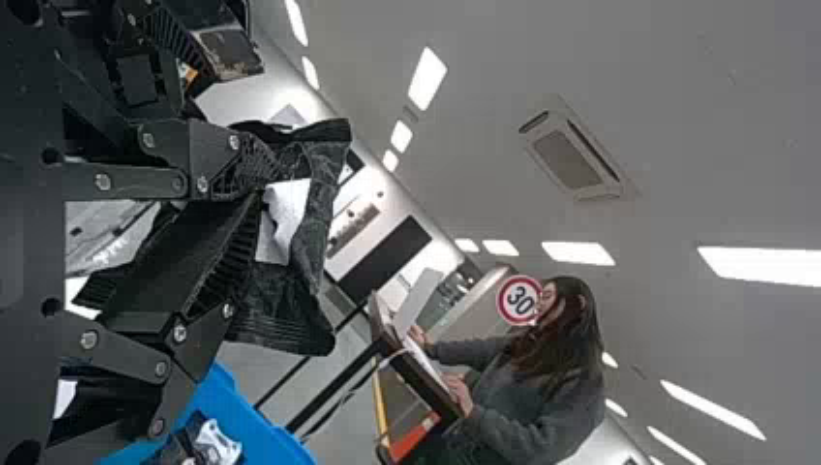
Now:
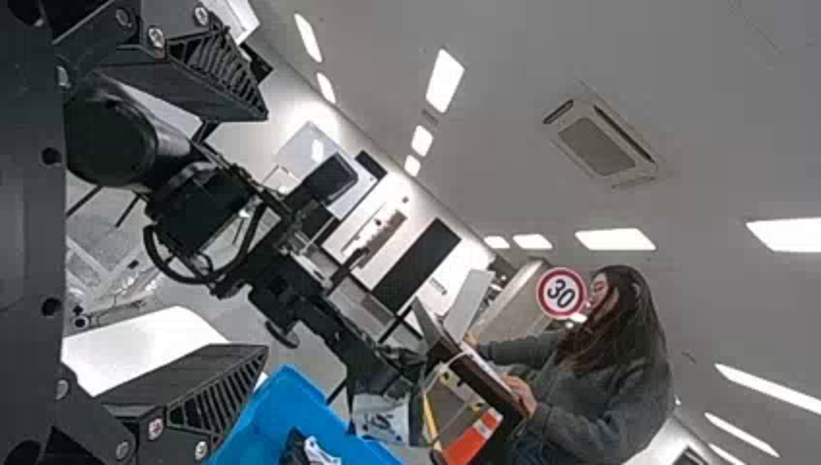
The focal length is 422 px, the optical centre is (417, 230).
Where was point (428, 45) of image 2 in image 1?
[415, 43]
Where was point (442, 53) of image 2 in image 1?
[426, 51]
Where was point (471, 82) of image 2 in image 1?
[453, 83]
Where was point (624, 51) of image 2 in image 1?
[599, 69]
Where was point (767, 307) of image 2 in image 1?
[711, 329]
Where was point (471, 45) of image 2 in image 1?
[456, 47]
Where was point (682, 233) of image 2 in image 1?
[640, 252]
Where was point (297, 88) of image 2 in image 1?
[281, 70]
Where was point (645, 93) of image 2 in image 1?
[616, 113]
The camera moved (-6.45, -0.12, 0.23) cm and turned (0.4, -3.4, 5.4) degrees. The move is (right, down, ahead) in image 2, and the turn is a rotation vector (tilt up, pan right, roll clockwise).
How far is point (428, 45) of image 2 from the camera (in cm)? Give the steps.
In image 1: (415, 43)
Lens distortion: small
Without the rotation = (415, 43) rotated by (-0.4, 3.4, -5.4) degrees = (423, 46)
Disparity in x = 423 − 428 = -5 px, too small to triangulate
Estimated depth ≈ 391.9 cm
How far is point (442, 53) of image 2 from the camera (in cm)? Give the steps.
In image 1: (426, 51)
Lens distortion: small
Without the rotation = (426, 51) rotated by (-0.4, 3.4, -5.4) degrees = (434, 53)
Disparity in x = 434 − 442 = -8 px, too small to triangulate
Estimated depth ≈ 381.2 cm
